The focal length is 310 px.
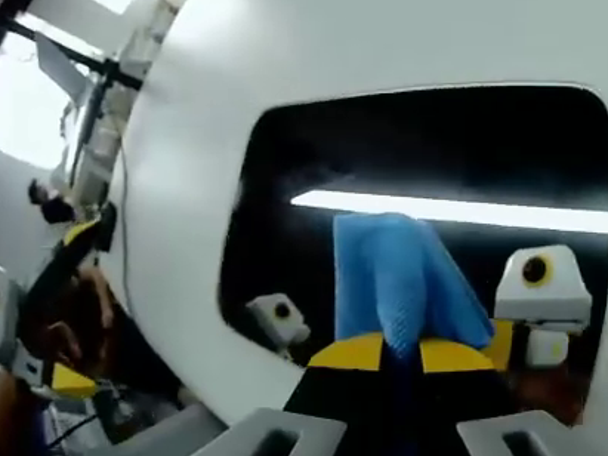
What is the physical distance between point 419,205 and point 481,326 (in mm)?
62

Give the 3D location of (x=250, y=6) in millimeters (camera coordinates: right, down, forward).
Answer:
(-84, -265, 315)

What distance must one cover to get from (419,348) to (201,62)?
16.09 inches

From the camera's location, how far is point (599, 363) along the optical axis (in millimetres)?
74

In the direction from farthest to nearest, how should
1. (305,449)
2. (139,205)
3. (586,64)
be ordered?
1. (139,205)
2. (586,64)
3. (305,449)

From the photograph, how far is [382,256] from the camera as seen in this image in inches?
4.63

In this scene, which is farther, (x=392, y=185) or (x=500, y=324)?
(x=392, y=185)

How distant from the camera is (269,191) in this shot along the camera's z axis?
0.205 metres

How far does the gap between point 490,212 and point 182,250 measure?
0.265 metres

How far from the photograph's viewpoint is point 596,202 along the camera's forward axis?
8.1 cm

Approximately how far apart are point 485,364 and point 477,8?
18.5cm

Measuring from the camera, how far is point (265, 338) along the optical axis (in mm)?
191

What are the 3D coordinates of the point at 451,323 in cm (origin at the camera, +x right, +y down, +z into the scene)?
(5.2, 3.7, 10.2)

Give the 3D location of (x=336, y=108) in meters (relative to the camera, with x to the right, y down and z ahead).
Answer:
(0.018, -0.071, 0.178)

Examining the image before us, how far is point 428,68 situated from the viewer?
0.477 ft

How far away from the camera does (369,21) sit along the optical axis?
0.181m

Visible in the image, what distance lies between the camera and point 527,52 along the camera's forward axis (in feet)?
0.355

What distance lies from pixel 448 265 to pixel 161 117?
0.445 metres

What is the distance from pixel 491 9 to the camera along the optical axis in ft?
0.400

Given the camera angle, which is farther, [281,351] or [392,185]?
[281,351]

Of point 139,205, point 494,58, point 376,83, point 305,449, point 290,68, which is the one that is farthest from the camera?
point 139,205

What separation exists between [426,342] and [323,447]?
0.058 metres
